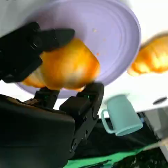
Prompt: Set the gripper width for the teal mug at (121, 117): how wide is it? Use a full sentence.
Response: The breadth of the teal mug at (121, 117) is about 9.6cm.

